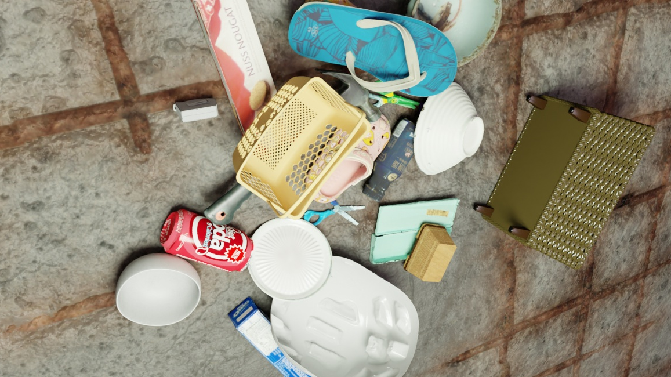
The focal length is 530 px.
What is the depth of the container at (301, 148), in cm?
76.4
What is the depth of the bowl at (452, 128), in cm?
98.0
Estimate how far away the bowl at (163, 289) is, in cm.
88.5
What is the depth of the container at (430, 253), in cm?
108.8
